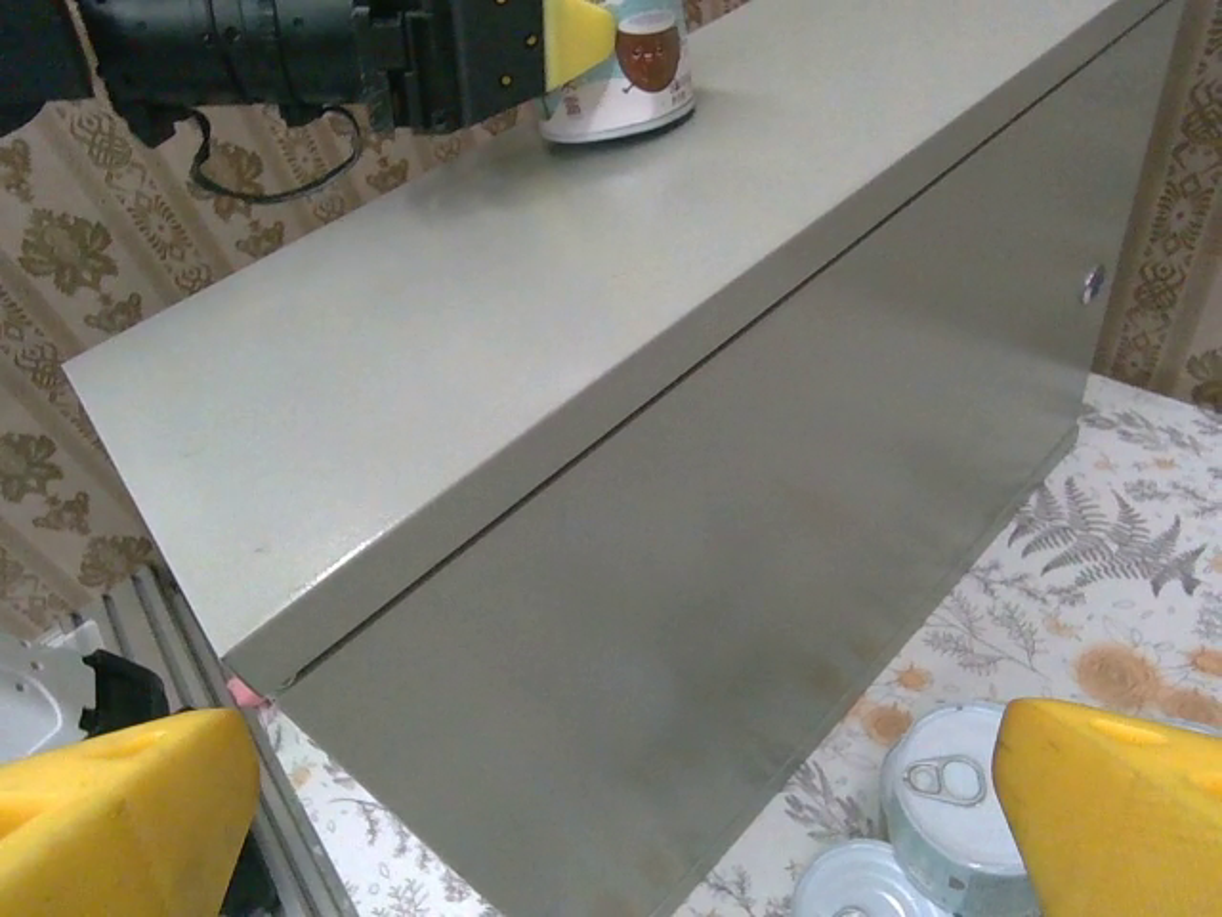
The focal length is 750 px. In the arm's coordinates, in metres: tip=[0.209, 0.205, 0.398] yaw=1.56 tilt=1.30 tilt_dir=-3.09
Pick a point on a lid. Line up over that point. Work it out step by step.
Lid: pixel (940, 772)
Spot straight below the gripper: (672, 848)
Offset right in the picture ≈ 0.089 m
Offset up in the picture ≈ 0.109 m
Picture right, in the arm's axes = (cos(yaw), sin(yaw)) = (cos(1.56), sin(1.56)) = (0.011, 1.000)
Picture up, in the arm's axes = (-sin(yaw), cos(yaw)) = (-1.000, 0.011)
Move = offset right × picture right + offset up × picture up = 0.089 × (0.011, 1.000) + 0.109 × (-1.000, 0.011) = (-0.108, 0.090) m
Target = tip + move = (0.209, 0.205) + (-0.108, 0.090) = (0.101, 0.295) m
Distance to move = √((-0.108)² + 0.090²) = 0.141 m
Lined up before the move (within 0.02 m)? 0.141 ≥ 0.02, so no
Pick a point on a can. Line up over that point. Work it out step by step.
Can: pixel (638, 90)
Spot straight below the gripper: (672, 848)
Offset right in the picture ≈ 0.011 m (measured in the arm's xy plane; from this camera angle, the point appears left of the landing spot)
Offset up in the picture ≈ 0.295 m
Picture right, in the arm's axes = (cos(yaw), sin(yaw)) = (cos(1.56), sin(1.56)) = (0.011, 1.000)
Picture up, in the arm's axes = (-sin(yaw), cos(yaw)) = (-1.000, 0.011)
Move = offset right × picture right + offset up × picture up = 0.011 × (0.011, 1.000) + 0.295 × (-1.000, 0.011) = (-0.295, 0.014) m
Target = tip + move = (0.209, 0.205) + (-0.295, 0.014) = (-0.086, 0.219) m
Distance to move = √((-0.295)² + 0.014²) = 0.295 m
Lined up before the move (within 0.02 m)? 0.295 ≥ 0.02, so no
